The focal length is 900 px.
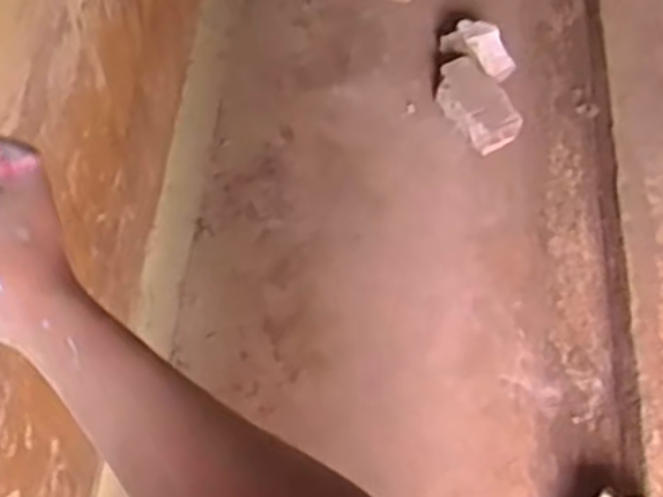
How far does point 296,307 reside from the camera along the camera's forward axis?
164.0cm

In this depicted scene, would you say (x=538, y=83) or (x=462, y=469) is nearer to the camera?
(x=462, y=469)

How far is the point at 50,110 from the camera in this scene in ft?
3.510

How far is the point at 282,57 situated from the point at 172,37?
1.141 ft

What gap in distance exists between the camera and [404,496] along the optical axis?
1516 millimetres

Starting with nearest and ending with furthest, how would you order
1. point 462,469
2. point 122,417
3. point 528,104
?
point 122,417
point 462,469
point 528,104

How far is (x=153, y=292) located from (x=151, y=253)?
77 mm

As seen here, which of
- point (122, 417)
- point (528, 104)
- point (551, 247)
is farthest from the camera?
point (528, 104)

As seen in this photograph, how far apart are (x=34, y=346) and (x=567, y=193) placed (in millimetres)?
1551

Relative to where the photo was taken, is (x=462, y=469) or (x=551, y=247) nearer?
(x=462, y=469)

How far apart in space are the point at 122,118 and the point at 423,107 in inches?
28.26

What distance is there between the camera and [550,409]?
64.39 inches

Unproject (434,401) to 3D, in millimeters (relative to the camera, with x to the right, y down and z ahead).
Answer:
(183, 274, 1598)

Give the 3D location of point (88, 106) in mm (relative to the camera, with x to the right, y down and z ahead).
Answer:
(-328, -192, 1213)

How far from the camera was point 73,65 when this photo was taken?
3.716 feet

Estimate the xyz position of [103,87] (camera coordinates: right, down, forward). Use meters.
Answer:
(-0.322, -0.227, 1.272)

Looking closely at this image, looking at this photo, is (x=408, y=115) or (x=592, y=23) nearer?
(x=408, y=115)

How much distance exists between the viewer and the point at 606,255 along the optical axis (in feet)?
5.873

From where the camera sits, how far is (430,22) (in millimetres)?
2041

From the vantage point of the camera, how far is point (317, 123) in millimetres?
1880

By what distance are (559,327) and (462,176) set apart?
367 millimetres

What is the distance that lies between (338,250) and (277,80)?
1.473 feet

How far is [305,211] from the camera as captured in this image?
1.786 meters
